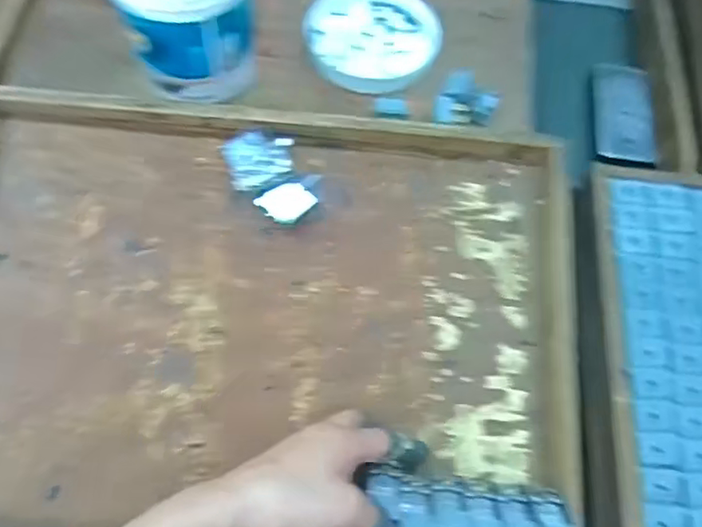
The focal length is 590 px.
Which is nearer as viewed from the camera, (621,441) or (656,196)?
(621,441)

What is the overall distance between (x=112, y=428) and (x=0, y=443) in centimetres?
7.8

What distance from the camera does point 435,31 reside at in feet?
1.912

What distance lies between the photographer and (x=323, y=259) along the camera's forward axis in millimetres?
477

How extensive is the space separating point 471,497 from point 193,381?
0.732 ft

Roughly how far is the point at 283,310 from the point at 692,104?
1.431ft

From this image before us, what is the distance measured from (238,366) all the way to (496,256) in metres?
0.229

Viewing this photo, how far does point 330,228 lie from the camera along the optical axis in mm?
479

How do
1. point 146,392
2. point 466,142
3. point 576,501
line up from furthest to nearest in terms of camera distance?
point 466,142 > point 146,392 > point 576,501

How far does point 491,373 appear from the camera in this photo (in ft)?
1.513

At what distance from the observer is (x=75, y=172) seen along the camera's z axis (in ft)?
1.599

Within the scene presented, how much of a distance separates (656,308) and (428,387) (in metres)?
0.185

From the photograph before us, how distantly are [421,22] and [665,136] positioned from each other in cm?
26.4

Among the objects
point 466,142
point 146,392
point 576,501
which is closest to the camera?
point 576,501

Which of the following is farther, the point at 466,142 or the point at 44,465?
the point at 466,142

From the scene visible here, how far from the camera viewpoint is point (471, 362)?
466mm

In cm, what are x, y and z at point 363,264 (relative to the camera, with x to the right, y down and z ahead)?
(1.0, 0.1, 47.9)

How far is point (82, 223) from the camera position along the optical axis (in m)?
0.480

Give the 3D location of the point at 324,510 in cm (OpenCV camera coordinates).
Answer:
(-1.5, 14.0, 32.9)

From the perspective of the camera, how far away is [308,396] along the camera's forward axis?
452 millimetres

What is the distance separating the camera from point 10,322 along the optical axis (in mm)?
454

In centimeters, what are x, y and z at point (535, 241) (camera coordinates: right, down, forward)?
(15.4, -1.8, 48.7)
